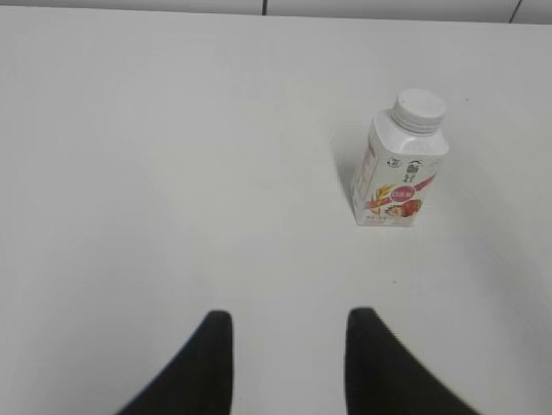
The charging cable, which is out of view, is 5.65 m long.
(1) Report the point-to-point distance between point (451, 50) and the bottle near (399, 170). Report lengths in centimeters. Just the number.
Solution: 29.6
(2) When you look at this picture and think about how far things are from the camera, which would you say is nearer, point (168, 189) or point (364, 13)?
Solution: point (168, 189)
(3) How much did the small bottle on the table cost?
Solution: The photo doesn't show its price, so I can't tell.
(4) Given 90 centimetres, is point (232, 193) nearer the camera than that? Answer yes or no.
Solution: Yes
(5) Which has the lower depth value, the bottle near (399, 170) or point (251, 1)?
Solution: bottle near (399, 170)
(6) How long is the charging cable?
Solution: 5.65 m
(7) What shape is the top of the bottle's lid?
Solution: Round, like a disc
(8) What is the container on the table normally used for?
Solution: It is normally used for holding a drink.
